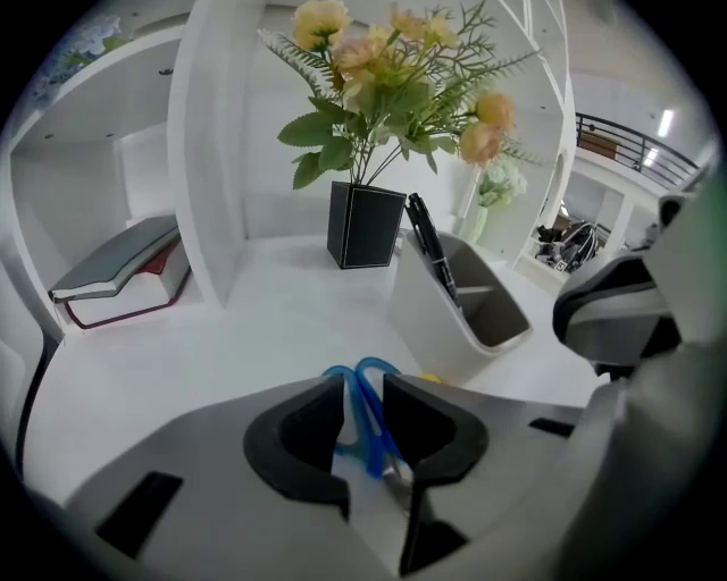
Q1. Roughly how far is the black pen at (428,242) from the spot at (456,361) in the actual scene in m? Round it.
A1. around 0.08m

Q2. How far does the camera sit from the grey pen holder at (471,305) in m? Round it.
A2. around 0.15m

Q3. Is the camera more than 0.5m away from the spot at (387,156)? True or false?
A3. false

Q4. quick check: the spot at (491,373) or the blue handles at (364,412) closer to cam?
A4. the blue handles at (364,412)

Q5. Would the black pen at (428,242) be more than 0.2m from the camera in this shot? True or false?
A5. false

